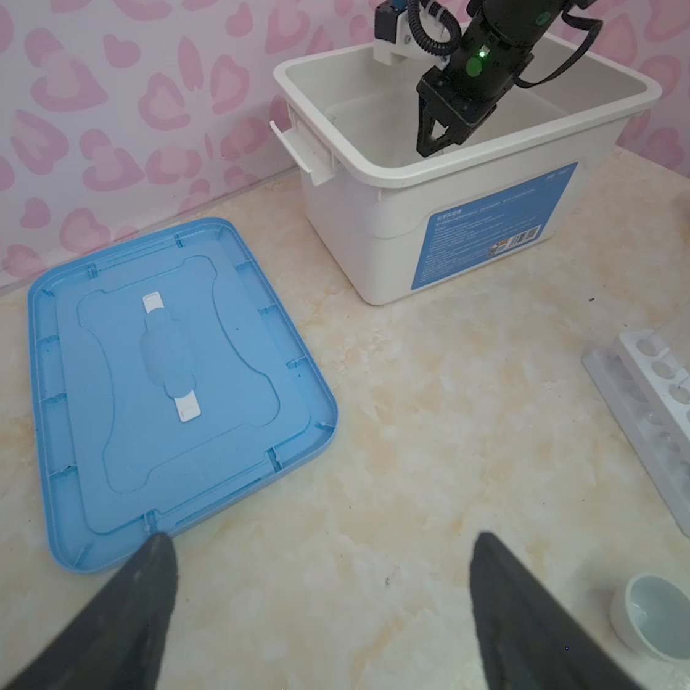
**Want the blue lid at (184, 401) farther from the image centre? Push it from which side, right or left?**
Right.

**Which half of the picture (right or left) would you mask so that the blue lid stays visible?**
Right.

